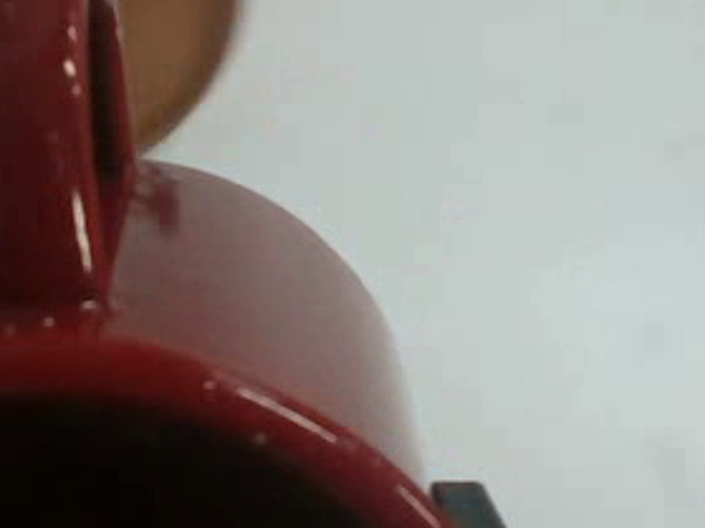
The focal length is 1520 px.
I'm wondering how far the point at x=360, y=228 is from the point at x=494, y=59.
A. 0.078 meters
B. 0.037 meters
A
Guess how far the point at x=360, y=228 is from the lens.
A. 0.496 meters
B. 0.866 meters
A
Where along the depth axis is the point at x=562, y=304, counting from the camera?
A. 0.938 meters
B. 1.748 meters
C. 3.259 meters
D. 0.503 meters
D
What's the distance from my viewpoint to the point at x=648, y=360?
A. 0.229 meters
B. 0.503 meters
B
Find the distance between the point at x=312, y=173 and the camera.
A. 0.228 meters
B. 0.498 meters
B
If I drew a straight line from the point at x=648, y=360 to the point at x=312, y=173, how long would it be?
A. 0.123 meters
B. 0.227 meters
A
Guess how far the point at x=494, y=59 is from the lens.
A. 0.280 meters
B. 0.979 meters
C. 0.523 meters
C
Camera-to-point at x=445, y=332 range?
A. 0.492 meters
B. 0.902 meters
A
